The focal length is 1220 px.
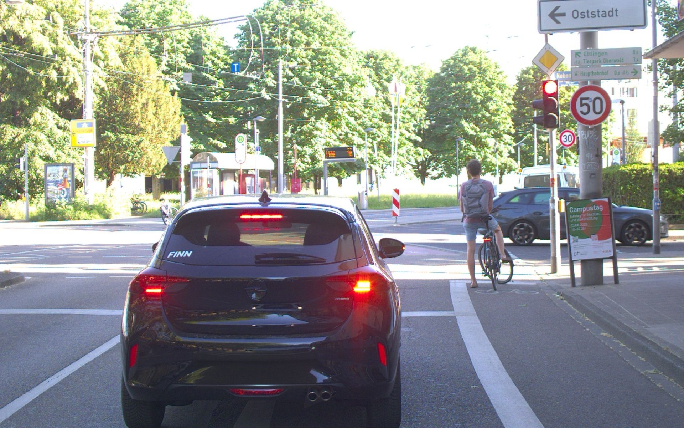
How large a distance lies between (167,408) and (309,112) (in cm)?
6972

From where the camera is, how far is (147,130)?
6320cm

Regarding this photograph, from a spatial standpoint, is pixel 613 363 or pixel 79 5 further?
pixel 79 5

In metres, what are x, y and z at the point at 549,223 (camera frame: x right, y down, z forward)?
(5.05, 0.33, 29.43)

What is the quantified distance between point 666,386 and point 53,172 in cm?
5312

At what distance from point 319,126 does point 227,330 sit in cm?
6939

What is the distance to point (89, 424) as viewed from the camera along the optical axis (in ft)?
25.5

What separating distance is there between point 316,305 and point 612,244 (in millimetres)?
24059

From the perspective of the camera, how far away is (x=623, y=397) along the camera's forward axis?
28.8ft

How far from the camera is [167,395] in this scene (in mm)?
6954

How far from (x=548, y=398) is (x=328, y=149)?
67.8 metres

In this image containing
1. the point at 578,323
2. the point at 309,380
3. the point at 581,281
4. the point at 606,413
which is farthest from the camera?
the point at 581,281

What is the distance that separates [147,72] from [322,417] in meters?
56.8

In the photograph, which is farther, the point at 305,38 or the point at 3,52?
the point at 305,38

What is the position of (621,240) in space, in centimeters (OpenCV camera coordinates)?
(676, 73, 2931)

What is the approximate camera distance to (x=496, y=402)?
860 cm

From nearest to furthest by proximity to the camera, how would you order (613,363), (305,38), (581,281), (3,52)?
(613,363), (581,281), (3,52), (305,38)

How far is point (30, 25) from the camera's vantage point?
190ft

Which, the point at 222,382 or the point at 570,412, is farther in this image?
the point at 570,412

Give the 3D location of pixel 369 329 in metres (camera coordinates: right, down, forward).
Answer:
(0.17, 0.68, 6.99)

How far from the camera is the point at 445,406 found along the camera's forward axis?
8484 mm

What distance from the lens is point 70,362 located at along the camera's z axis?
1056 cm

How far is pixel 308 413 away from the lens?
720 centimetres
